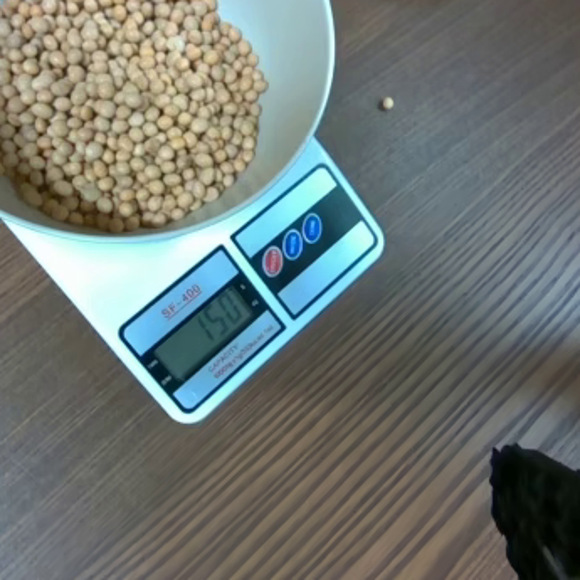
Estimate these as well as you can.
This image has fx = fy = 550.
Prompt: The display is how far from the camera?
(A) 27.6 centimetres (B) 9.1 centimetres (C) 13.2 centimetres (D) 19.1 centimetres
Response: A

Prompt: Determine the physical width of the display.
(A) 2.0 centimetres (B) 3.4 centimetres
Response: A

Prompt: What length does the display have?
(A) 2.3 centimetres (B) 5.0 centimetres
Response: B

